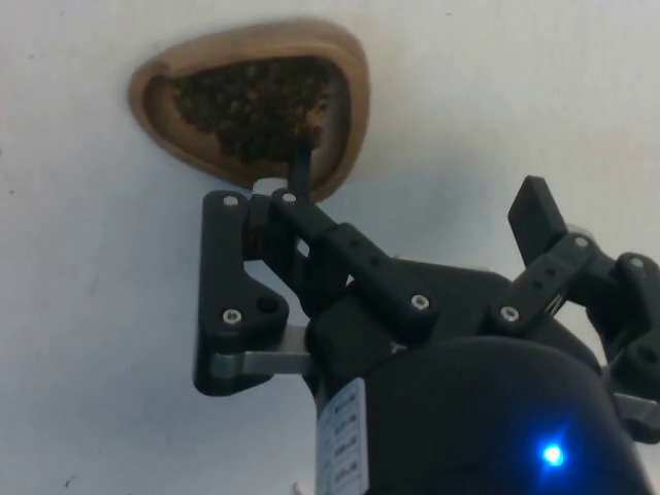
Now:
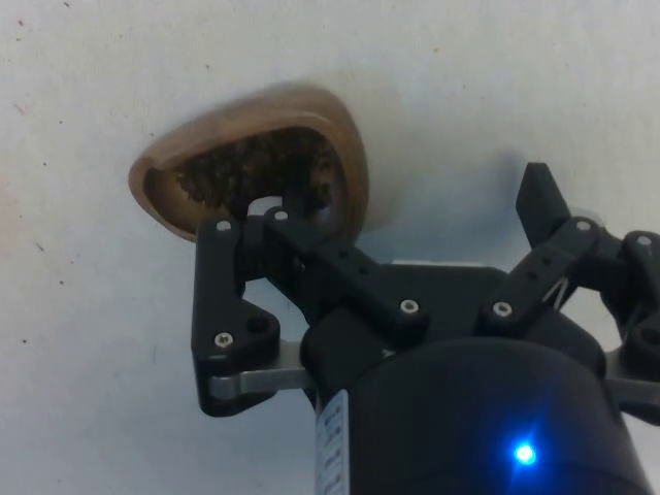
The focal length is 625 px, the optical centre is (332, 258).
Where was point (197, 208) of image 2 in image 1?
[187, 130]
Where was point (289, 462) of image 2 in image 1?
[216, 414]
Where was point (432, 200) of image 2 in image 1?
[419, 156]
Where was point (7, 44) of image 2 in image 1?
out of view
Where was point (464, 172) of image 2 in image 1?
[454, 133]
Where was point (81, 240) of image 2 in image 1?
[50, 147]
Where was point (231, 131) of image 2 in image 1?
[252, 50]
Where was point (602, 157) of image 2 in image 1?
[574, 137]
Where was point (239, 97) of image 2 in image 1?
[260, 20]
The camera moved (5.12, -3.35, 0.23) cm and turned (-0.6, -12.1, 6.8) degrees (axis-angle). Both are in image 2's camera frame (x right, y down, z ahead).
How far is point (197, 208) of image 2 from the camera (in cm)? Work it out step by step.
Match in image 1: (187, 130)
Lens distortion: small
Corrected for the turn = (187, 130) rotated by (0.6, 12.1, -6.8) degrees = (307, 137)
Shift in x = 307 - 197 = 110 px
Pixels from centre = 307 - 332 = -25 px
Depth = (focal length * move right - pixels from centre * move ahead) / shift = (625 * 5.12 - (-25) * 0.23) / 110 = (3200 - (-5.75)) / 110 = 3205.75 / 110 = 29.1 cm
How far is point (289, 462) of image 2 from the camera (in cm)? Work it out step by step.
Match in image 1: (216, 414)
Lens distortion: small
Corrected for the turn = (216, 414) rotated by (0.6, 12.1, -6.8) degrees = (368, 410)
Shift in x = 368 - 289 = 79 px
Pixels from centre = 368 - 332 = 36 px
Depth = (focal length * move right - pixels from centre * move ahead) / shift = (625 * 5.12 - 36 * 0.23) / 79 = (3200 - 8.28) / 79 = 3191.72 / 79 = 40.4 cm
